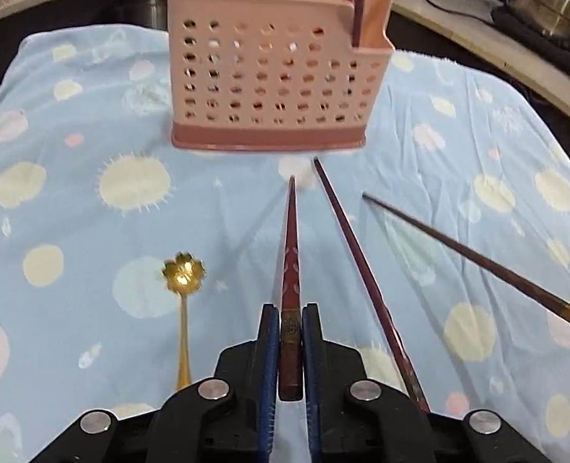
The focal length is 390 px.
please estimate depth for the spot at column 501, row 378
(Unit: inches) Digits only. 9.2
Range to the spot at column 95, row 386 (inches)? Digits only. 7.7
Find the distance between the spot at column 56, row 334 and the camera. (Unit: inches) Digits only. 8.3
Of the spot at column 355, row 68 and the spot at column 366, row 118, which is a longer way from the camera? spot at column 366, row 118
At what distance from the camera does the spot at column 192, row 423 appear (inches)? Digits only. 2.5
